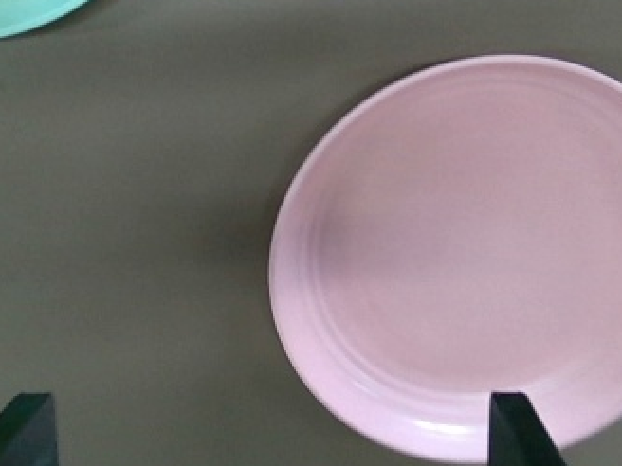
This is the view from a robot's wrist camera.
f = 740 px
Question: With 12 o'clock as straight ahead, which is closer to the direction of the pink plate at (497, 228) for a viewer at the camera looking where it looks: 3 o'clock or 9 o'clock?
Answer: 3 o'clock

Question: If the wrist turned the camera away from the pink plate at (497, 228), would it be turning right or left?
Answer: Left

